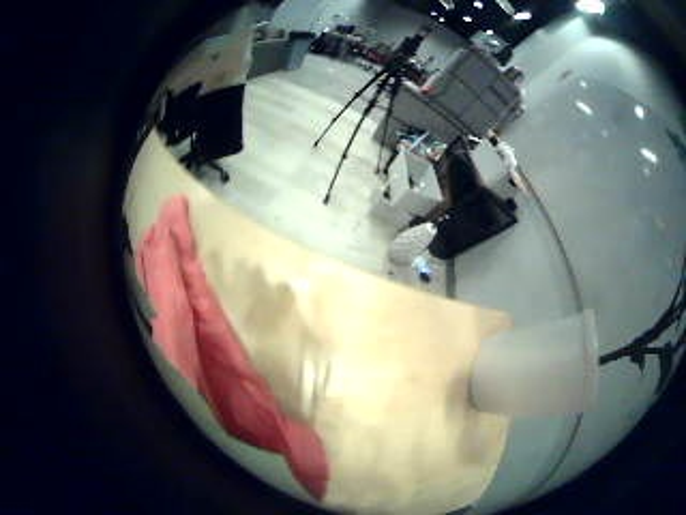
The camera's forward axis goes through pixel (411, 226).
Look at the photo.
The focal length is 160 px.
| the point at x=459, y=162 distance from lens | 116 centimetres. |
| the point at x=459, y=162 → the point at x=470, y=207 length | 41 centimetres. |
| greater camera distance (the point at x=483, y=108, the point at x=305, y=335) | The point at x=483, y=108. |
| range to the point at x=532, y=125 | 106 centimetres. |
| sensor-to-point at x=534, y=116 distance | 106 centimetres. |
